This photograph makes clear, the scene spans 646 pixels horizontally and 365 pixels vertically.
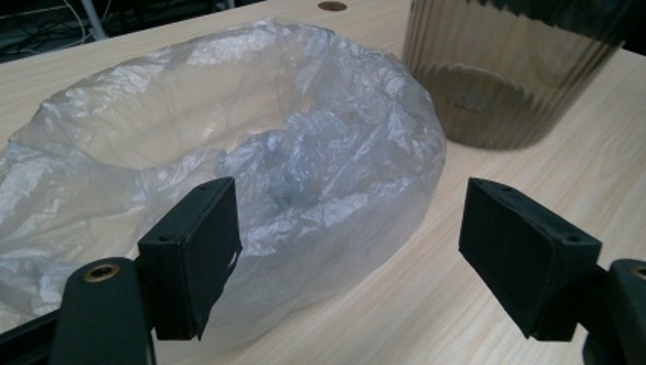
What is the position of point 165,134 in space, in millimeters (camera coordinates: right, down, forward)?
(-112, -34, 233)

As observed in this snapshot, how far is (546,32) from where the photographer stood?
9.23 inches

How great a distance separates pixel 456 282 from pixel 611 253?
128mm

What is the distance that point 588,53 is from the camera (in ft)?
0.80

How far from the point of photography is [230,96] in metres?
0.26

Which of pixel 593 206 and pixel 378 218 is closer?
pixel 378 218

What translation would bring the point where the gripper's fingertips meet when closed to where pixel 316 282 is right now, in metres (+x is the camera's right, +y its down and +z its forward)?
(-0.013, 0.040, 0.043)

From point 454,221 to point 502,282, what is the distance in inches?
7.21

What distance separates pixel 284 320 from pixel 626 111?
1.467 feet

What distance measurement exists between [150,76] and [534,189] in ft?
1.04

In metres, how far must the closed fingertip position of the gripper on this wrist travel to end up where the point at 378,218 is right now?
0.05

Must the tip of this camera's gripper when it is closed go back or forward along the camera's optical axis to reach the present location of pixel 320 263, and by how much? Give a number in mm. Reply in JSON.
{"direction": "forward", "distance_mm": 34}

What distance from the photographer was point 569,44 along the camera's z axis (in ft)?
0.78

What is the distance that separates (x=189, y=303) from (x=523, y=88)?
0.29 m

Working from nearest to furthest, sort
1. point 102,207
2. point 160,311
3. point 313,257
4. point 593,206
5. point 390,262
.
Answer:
point 160,311 < point 313,257 < point 102,207 < point 390,262 < point 593,206

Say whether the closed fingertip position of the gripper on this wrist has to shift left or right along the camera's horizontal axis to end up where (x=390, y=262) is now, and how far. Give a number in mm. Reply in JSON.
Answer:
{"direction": "right", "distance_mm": 38}

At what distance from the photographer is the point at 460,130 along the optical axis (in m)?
0.31

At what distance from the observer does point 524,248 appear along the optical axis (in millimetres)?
75

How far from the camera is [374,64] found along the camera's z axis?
0.865 feet

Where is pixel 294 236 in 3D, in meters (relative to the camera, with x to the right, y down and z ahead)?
(-0.011, 0.022, 0.134)

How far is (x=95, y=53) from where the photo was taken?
0.41 m

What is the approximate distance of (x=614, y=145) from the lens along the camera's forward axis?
0.34 m

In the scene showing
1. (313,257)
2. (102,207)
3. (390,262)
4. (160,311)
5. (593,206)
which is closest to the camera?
(160,311)

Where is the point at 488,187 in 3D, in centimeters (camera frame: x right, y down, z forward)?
(4.6, 0.1, 9.2)

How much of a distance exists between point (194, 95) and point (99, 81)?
0.193 feet

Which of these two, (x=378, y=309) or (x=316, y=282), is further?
(x=378, y=309)

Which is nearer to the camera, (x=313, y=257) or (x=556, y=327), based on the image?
(x=556, y=327)
